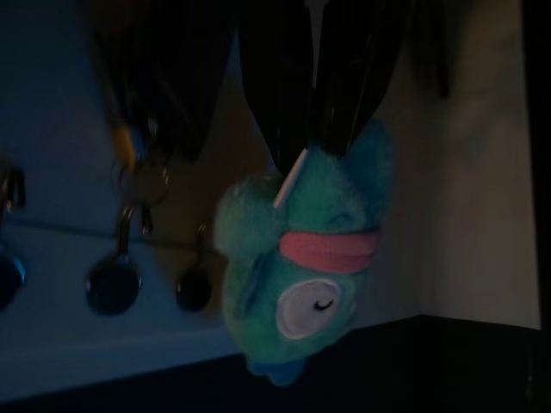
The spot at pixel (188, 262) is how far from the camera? ~18.4 centimetres
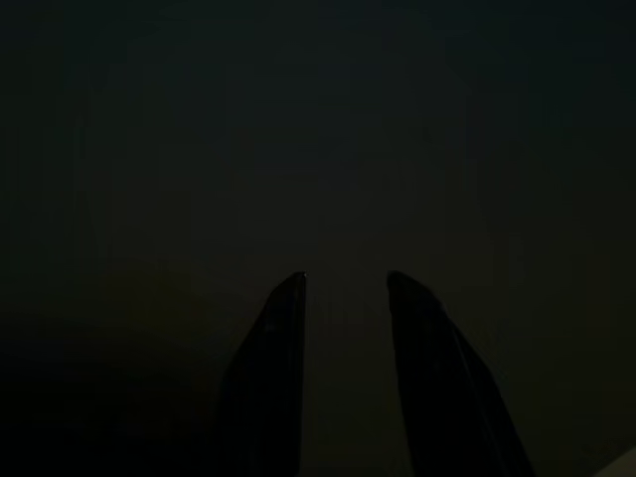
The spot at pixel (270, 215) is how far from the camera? ~27.9 centimetres
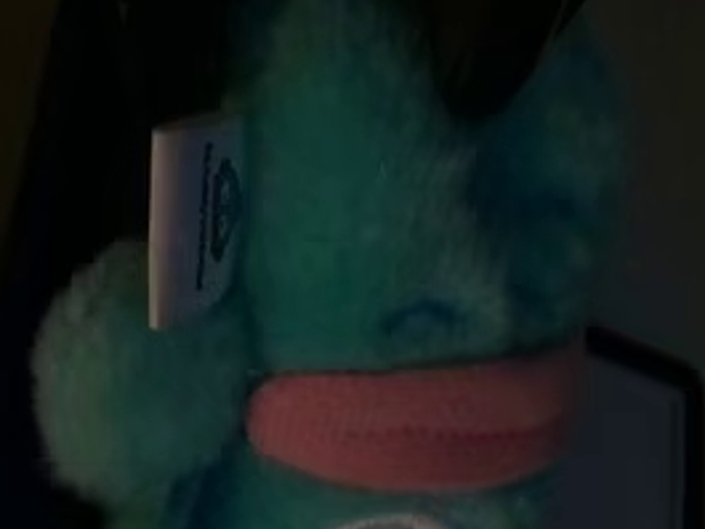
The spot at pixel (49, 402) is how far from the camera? ~9.4 centimetres
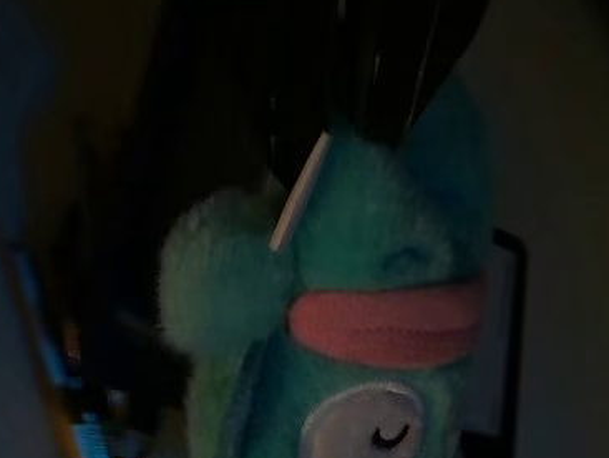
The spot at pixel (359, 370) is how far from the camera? ~9.8 centimetres
